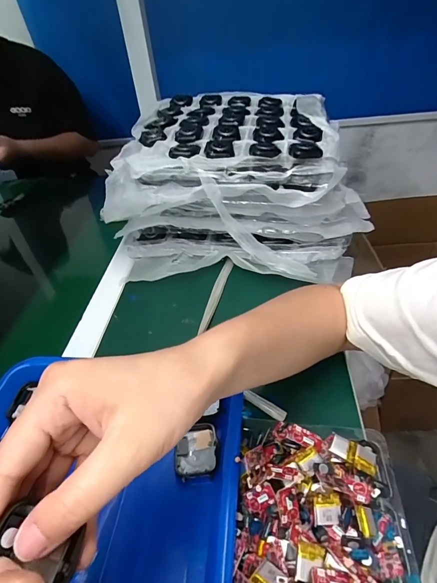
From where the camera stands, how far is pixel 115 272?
50.7 centimetres

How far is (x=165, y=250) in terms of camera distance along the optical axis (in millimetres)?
507

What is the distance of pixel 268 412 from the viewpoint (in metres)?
0.327

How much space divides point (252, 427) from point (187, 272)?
244 millimetres

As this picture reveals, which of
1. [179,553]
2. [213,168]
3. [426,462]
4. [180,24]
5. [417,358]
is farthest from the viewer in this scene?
[426,462]

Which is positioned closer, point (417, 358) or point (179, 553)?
point (179, 553)

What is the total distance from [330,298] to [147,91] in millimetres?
560

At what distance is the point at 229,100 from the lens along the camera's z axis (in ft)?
1.738

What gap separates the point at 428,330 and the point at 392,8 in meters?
0.587

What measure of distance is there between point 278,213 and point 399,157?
2.689ft

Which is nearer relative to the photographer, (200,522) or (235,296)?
(200,522)

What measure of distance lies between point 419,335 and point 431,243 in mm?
921

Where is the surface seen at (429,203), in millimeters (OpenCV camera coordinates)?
(571, -239, 914)

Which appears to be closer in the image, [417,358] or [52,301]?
[417,358]

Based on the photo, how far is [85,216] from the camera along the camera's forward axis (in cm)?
120.6

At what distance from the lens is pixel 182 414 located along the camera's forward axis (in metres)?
0.165

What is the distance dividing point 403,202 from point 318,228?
613 mm

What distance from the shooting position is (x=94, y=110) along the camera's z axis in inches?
41.23

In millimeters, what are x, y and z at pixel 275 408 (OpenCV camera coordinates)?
(55, 113, 326)

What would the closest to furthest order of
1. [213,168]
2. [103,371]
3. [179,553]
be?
[103,371] < [179,553] < [213,168]

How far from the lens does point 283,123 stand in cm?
47.1

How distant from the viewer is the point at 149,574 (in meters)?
0.234

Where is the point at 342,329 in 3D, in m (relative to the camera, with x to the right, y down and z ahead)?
(0.116, 0.035, 0.314)
